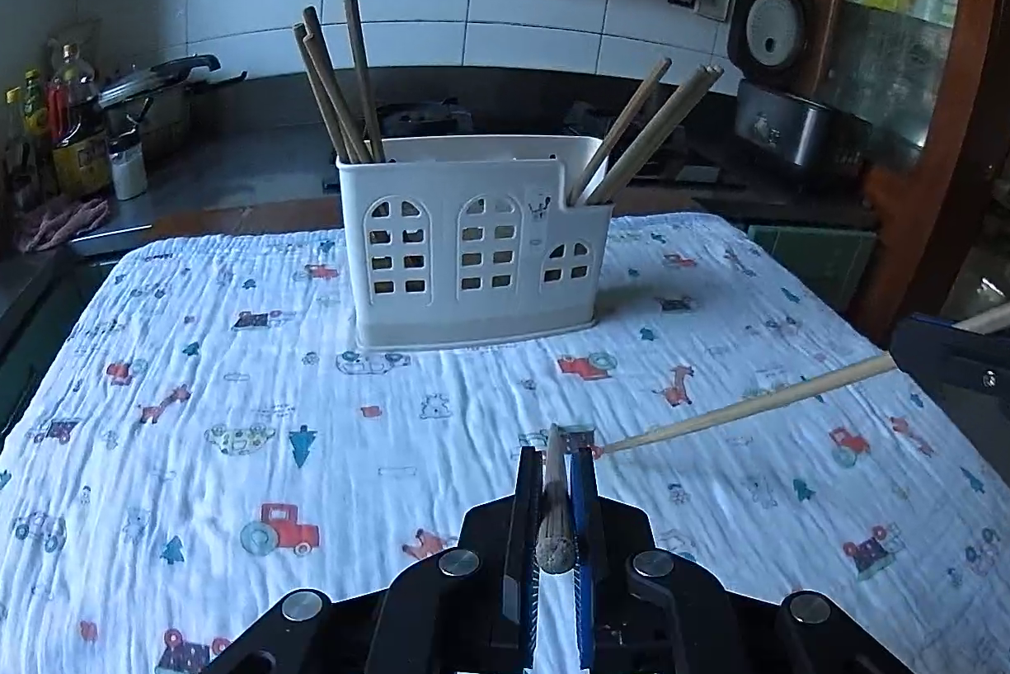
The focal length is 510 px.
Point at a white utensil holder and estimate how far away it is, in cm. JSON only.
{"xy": [467, 246], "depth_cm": 33.8}
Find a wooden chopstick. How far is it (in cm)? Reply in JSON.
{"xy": [371, 115], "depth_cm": 26.7}
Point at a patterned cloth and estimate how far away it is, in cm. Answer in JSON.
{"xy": [206, 454], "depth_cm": 25.7}
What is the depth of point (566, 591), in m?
0.23
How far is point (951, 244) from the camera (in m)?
0.93
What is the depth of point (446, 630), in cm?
6.9
